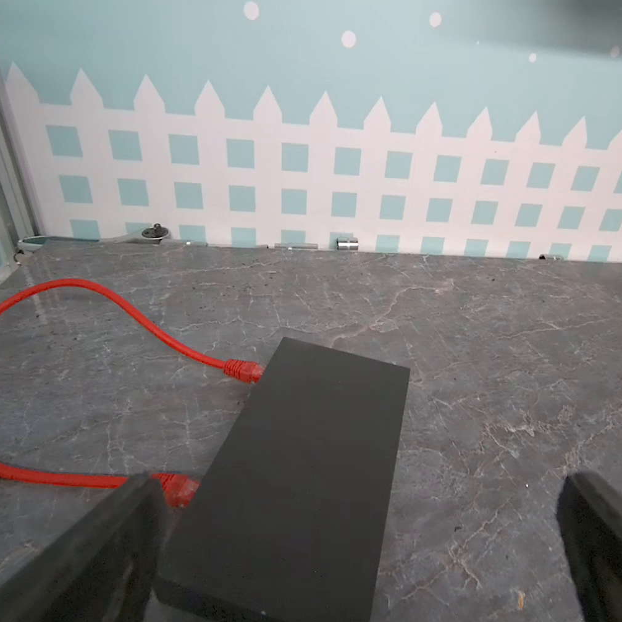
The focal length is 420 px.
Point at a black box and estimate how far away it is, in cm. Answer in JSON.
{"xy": [270, 558], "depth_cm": 19.5}
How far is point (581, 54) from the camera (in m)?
0.450
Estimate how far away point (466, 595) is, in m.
0.212
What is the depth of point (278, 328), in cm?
36.7
